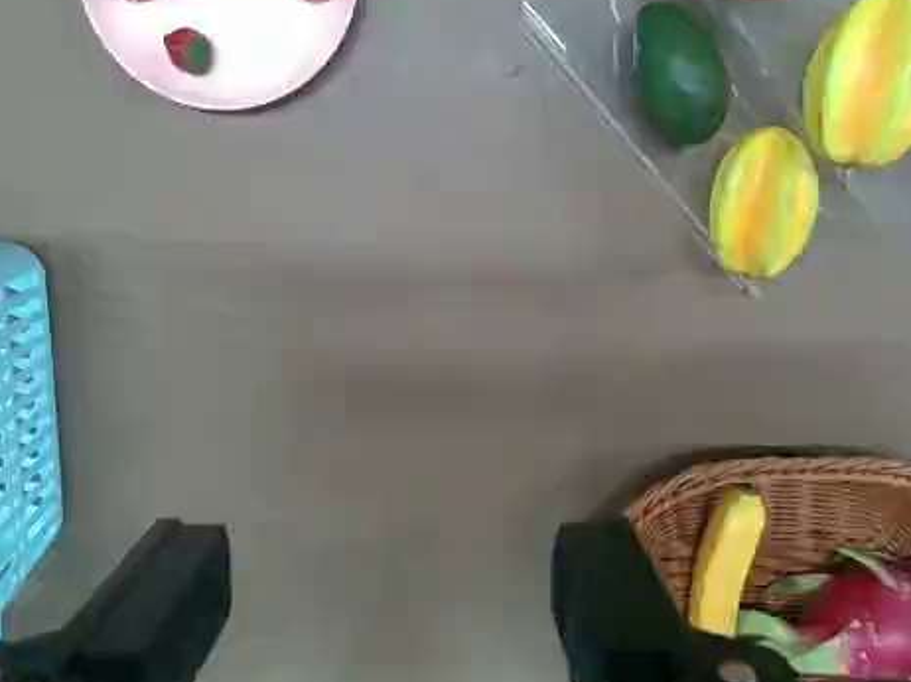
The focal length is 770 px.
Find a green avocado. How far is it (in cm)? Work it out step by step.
Position in the image: (679, 69)
Endpoints: (655, 3), (701, 140)
Span in pixels = sqrt((701 - 655)**2 + (140 - 3)**2) = 145 px
Actual span ~ 9.4 cm
Depth = focal length * actual span / span in pixels = 770 * 9.4 / 145 = 49.9 cm
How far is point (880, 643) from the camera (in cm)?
57.2
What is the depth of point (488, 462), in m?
0.640
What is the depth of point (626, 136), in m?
0.582
